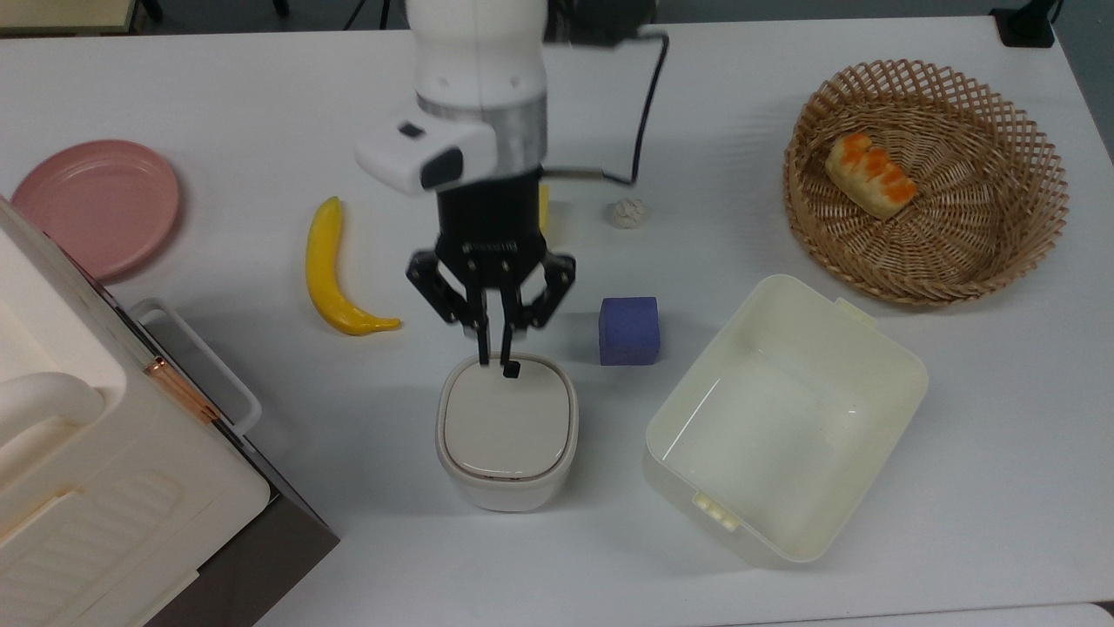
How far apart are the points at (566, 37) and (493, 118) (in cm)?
11.7
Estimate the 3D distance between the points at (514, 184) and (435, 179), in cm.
6.5
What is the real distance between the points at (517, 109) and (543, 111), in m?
0.026
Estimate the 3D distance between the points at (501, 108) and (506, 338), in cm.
20.2
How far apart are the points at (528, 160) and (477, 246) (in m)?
0.072
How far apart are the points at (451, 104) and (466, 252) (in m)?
0.125
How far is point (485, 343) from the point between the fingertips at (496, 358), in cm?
1.9
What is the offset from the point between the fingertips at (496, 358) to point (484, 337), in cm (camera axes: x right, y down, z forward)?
-0.8, -1.8, -2.1
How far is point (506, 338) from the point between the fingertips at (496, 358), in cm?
3.4
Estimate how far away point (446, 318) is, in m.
0.612
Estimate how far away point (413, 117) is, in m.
0.502
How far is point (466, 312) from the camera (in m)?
0.608
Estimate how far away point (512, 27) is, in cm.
45.8
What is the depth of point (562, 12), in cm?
53.3
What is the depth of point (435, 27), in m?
0.458
